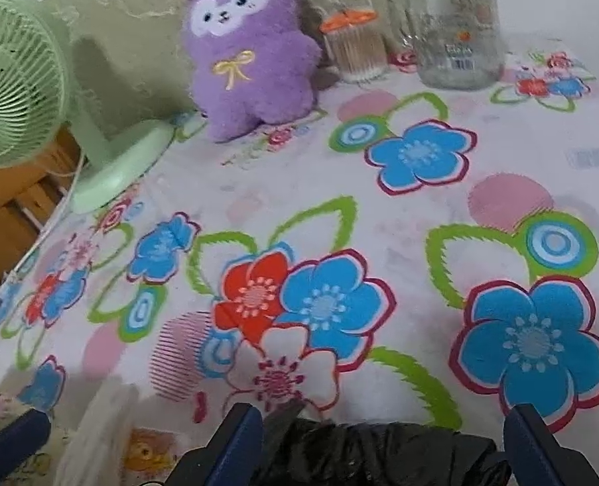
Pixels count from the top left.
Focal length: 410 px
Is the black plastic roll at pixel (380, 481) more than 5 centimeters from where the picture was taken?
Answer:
Yes.
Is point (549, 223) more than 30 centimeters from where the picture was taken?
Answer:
No.
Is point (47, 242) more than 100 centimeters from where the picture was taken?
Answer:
No.
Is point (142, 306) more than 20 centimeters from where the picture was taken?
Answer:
Yes.
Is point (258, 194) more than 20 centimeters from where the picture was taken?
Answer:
Yes.
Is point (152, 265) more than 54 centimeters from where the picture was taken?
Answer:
No.
